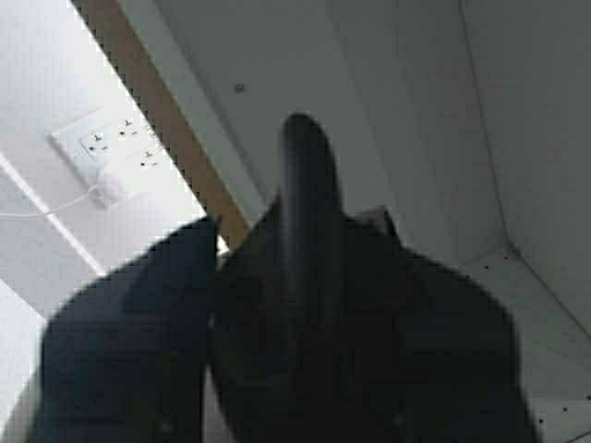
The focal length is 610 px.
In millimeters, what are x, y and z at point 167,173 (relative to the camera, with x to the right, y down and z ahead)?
(-142, -72, 673)

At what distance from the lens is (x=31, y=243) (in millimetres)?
680

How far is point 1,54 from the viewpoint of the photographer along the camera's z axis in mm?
556

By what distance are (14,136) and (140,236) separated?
0.180 meters

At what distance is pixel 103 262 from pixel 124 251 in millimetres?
26

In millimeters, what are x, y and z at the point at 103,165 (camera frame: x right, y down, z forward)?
(-200, -77, 633)

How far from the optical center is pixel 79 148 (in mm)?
620

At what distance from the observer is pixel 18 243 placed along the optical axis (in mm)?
676

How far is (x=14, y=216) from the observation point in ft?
2.139

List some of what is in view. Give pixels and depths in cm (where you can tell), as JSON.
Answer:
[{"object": "white wall socket", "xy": [114, 152], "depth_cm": 62.7}, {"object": "black loop handle", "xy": [309, 213]}, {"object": "white plug", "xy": [113, 187], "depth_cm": 64.9}]

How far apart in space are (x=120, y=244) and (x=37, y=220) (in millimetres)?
94

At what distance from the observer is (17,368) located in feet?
1.930

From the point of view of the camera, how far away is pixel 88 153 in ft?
2.046

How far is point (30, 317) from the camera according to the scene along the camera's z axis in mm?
674
